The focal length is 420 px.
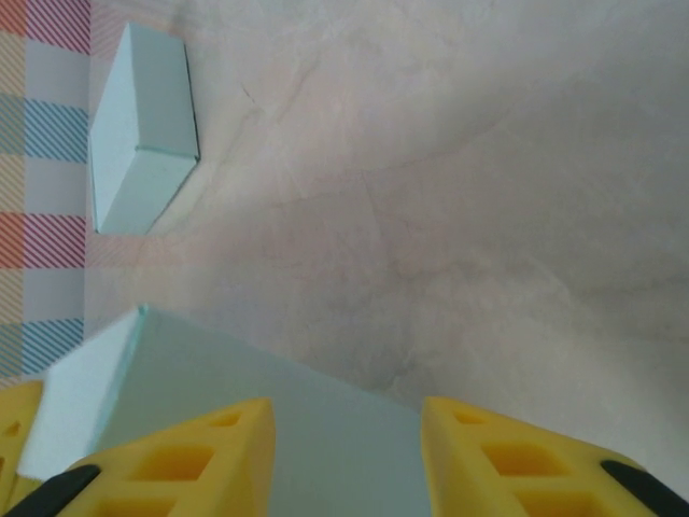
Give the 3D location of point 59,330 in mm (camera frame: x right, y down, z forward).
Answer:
(-467, 117, 699)

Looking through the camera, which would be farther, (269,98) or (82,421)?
(269,98)

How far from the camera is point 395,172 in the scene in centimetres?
15.8

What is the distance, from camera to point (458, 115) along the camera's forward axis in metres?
0.137

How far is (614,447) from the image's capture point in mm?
103

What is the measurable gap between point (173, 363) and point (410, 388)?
0.289 feet

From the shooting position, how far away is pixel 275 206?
22.4cm

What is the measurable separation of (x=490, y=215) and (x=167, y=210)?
298 millimetres

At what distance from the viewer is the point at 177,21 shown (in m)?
0.339

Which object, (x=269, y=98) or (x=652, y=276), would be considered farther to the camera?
(x=269, y=98)

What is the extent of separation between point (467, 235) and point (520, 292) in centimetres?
2.5

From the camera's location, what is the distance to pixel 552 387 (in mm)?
114

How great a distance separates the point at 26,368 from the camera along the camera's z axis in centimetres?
67.5

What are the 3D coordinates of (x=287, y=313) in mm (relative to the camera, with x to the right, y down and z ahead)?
(-26, 27, 213)

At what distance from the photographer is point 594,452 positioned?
0.213 feet

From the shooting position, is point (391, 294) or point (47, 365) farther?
point (47, 365)

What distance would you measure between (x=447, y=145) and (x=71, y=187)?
73.0cm

